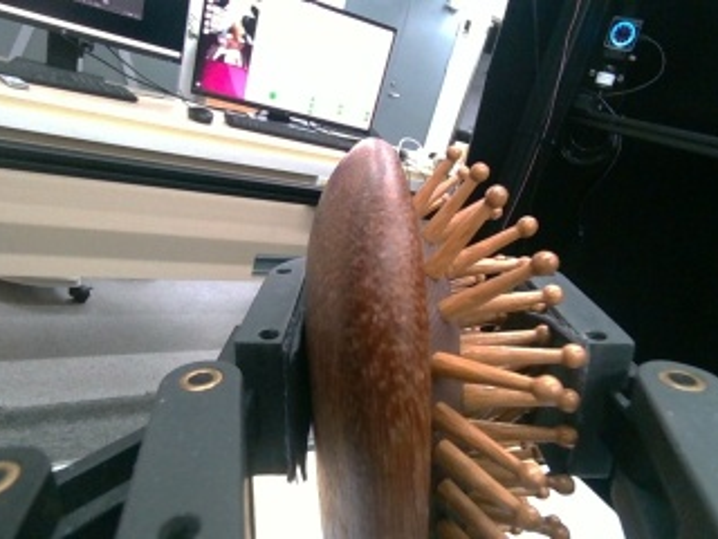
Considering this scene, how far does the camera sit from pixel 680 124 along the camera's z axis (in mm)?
1122

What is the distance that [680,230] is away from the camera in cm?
114.3

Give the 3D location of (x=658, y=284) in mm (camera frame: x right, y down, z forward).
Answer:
(741, 36, 1193)

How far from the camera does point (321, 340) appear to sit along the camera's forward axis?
76 millimetres

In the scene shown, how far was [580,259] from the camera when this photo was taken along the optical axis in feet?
4.543

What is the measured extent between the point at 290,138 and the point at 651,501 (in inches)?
58.47

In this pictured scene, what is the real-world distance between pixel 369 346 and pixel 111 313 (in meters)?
1.865

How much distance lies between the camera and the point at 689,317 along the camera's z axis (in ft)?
3.705

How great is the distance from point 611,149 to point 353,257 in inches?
55.23

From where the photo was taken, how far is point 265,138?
4.638 feet

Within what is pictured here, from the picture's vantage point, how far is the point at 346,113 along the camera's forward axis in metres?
1.708

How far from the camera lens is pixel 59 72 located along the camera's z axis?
134.5cm

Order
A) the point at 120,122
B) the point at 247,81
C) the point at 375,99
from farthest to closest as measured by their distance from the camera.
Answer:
the point at 375,99 > the point at 247,81 > the point at 120,122

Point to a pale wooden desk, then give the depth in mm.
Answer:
[54, 203], 1137 mm

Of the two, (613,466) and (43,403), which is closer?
(613,466)

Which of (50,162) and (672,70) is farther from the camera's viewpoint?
(672,70)

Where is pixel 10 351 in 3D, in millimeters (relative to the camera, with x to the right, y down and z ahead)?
(-1003, 236, 1396)

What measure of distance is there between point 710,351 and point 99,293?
190.6cm
